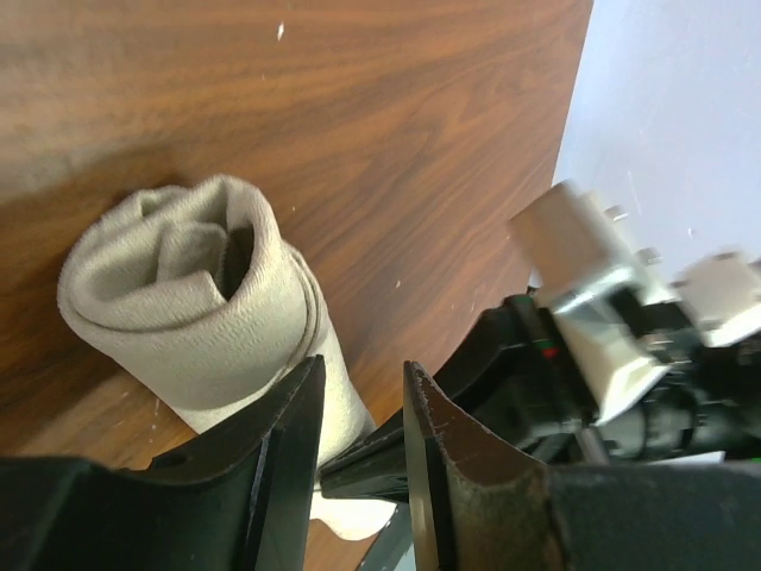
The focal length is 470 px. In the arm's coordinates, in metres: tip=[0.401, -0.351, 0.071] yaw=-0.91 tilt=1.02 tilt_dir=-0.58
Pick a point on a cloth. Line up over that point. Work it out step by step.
Cloth: at (186, 286)
Where the gripper would land: (317, 345)
Offset right in the image: about -0.039 m
Offset up in the image: about 0.041 m
Image right, in the arm's axes = (cos(yaw), sin(yaw)) = (cos(-0.91), sin(-0.91)) = (0.614, -0.790)
Image up, in the arm's axes = (-sin(yaw), cos(yaw)) = (0.790, 0.614)
Move = offset right * image right + offset up * image up = -0.039 * (0.614, -0.790) + 0.041 * (0.790, 0.614) = (0.008, 0.056) m
Target = tip + move = (0.401, -0.351) + (0.008, 0.056) = (0.409, -0.295) m
Distance to move = sqrt(0.008^2 + 0.056^2) = 0.057 m
Lined up already (within 0.02 m)? 0.057 >= 0.02, so no
